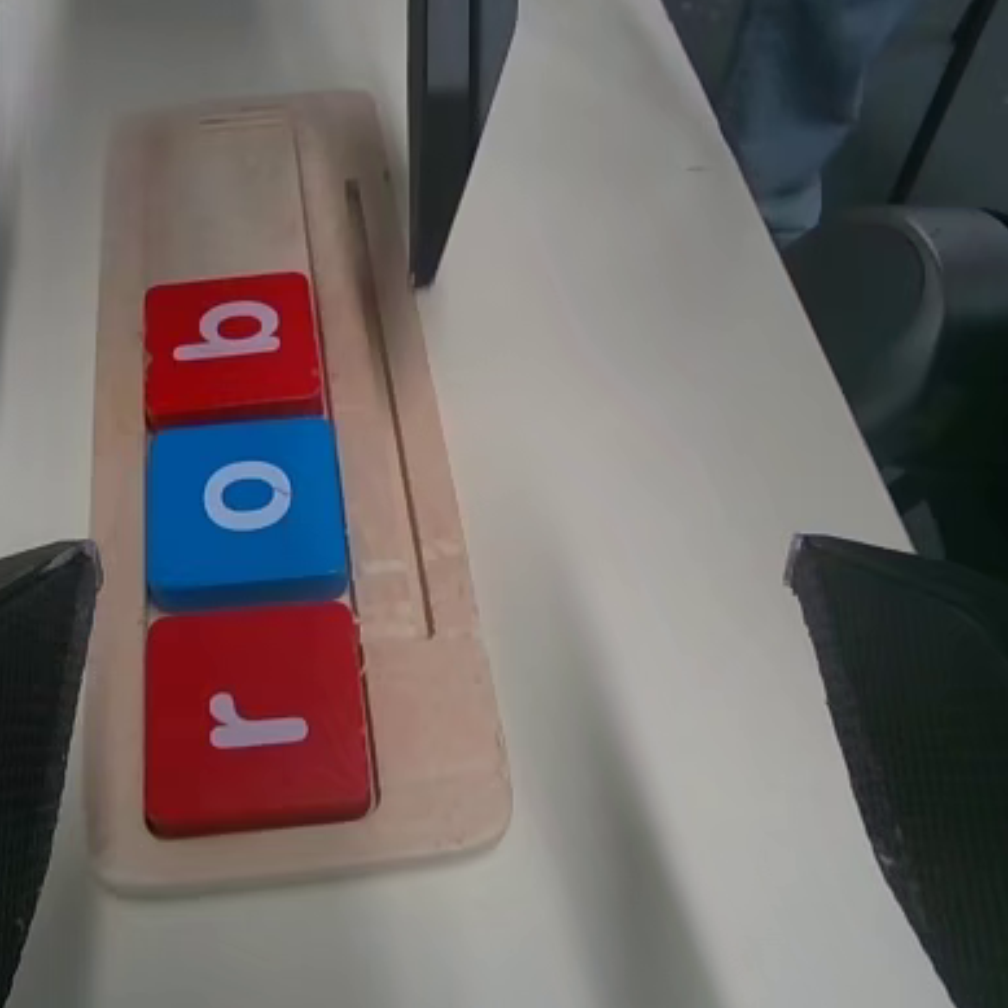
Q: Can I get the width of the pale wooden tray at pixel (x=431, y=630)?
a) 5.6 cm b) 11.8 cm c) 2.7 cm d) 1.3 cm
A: a
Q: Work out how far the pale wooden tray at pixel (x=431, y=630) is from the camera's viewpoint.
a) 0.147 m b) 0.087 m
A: a
